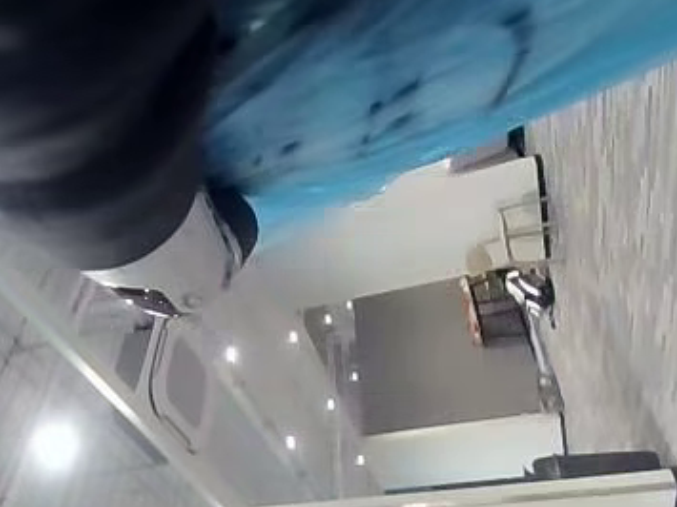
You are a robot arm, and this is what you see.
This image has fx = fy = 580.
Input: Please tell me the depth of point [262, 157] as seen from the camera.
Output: approx. 13.1 cm
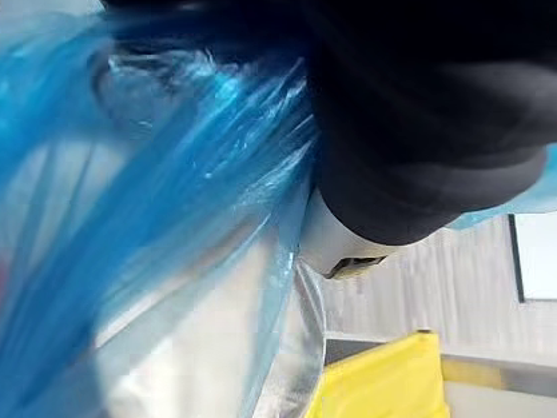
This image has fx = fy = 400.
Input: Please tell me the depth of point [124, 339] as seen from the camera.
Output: approx. 9.7 cm
